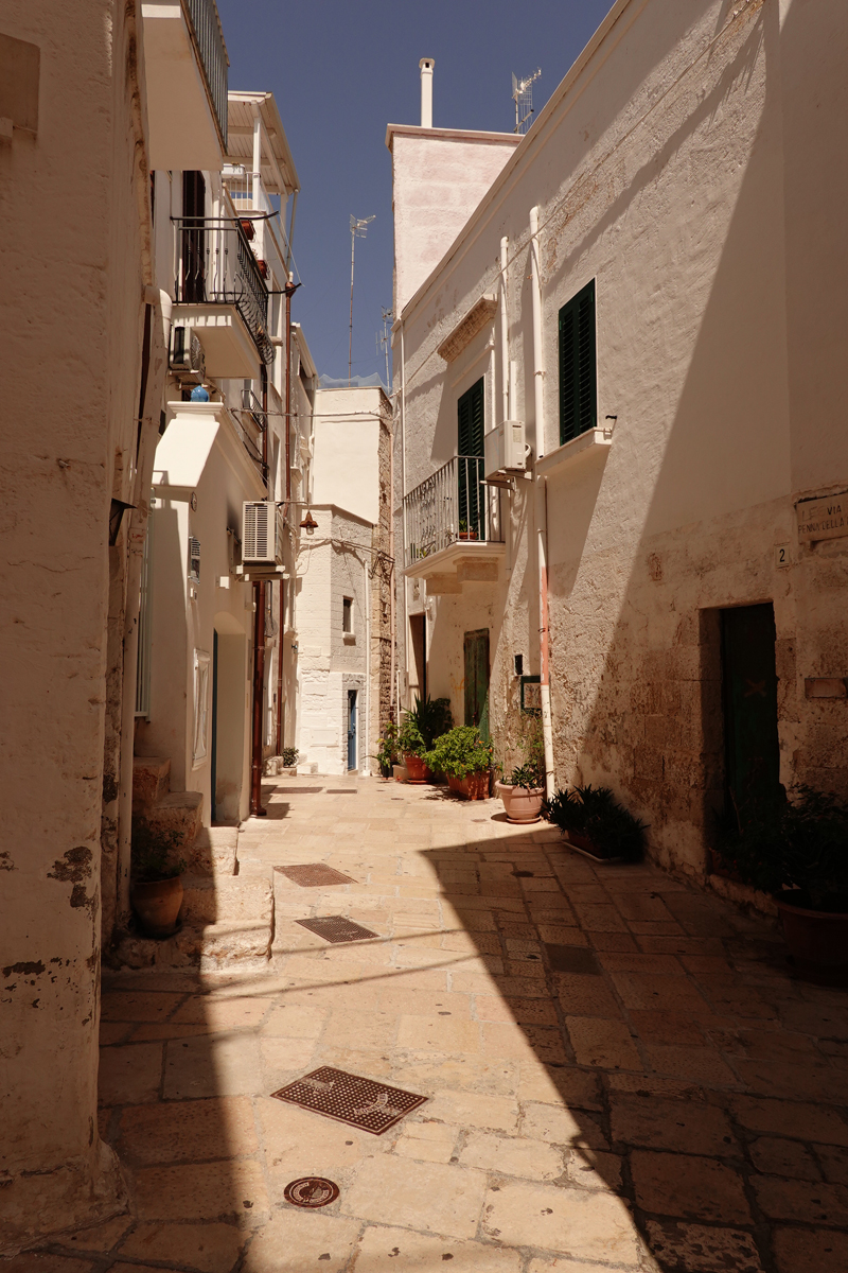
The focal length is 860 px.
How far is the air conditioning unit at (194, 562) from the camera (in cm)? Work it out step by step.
Edges: (194, 536), (194, 581)
Physical size ≈ 32.8 cm
Apparent size = 581 − 536 = 45 px
Depth = focal length × physical size ÷ apparent size = 860 × 32.8 ÷ 45 = 626.8 cm
